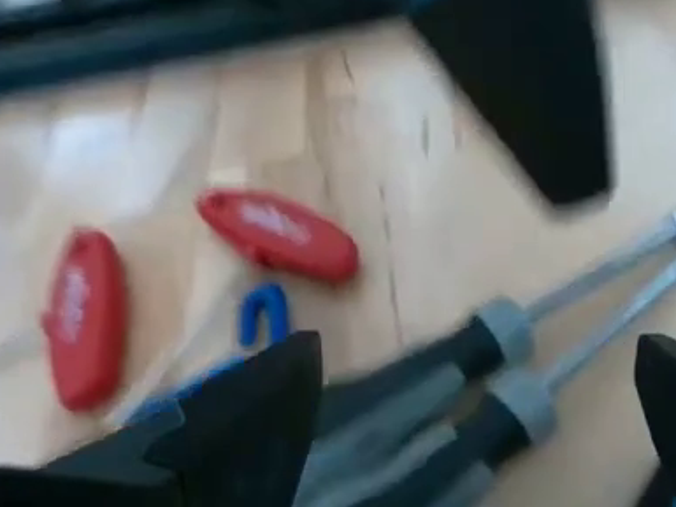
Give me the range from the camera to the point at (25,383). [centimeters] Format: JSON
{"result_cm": 22.0}
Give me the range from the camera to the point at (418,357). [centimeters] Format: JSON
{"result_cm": 16.0}
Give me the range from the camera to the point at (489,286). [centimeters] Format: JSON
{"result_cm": 19.4}
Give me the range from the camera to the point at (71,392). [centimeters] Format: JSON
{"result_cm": 19.8}
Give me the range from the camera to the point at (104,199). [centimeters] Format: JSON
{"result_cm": 27.7}
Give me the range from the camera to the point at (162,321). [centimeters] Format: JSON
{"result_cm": 22.2}
